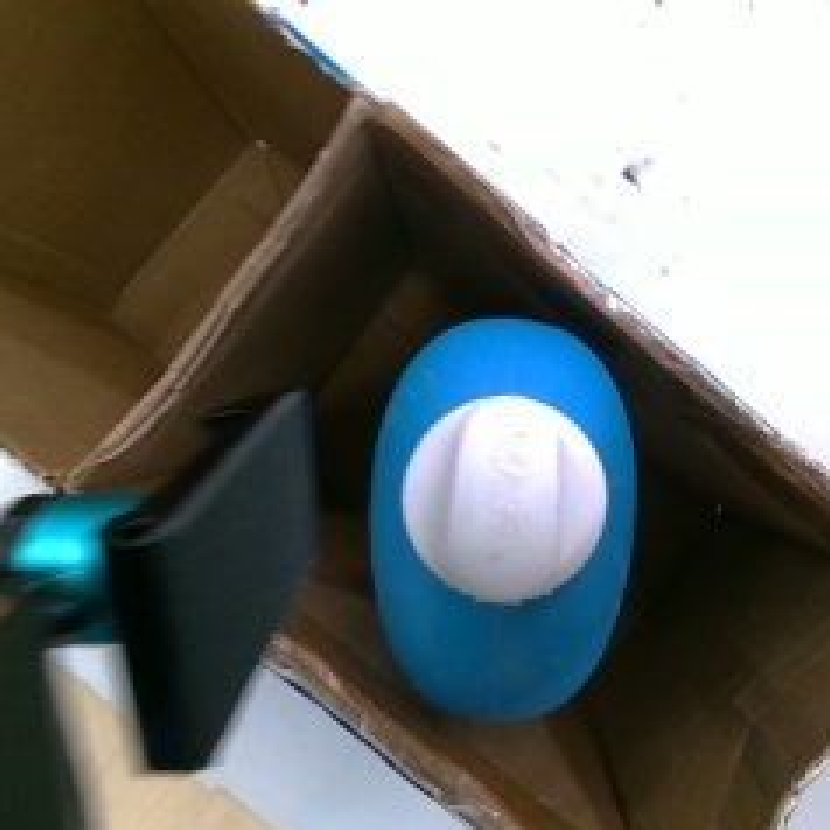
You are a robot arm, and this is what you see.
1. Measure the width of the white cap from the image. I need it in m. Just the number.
0.031
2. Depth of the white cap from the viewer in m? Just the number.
0.113
